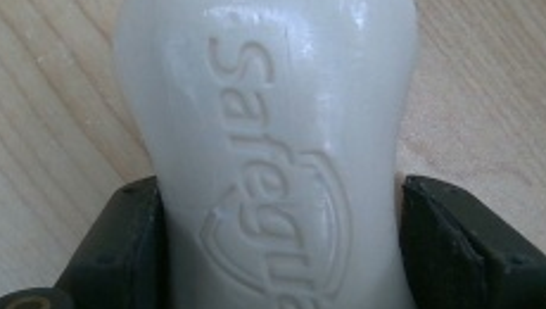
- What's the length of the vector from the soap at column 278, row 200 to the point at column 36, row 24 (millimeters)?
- About 69 mm.
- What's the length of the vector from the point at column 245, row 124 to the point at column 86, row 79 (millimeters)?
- About 51 mm.
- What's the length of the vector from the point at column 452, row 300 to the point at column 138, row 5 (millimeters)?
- About 61 mm.
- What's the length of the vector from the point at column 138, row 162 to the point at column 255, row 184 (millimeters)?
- About 44 mm.
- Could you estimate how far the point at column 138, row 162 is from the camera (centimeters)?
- Around 10.5 cm.
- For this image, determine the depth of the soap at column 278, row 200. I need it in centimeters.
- It's roughly 6.9 cm from the lens.
